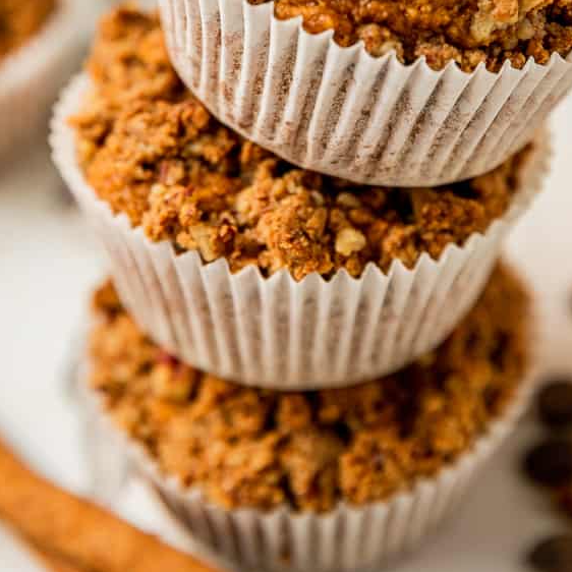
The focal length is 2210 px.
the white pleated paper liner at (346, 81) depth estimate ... 28.8 cm
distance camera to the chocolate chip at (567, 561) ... 35.3 cm
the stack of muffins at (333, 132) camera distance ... 29.7 cm
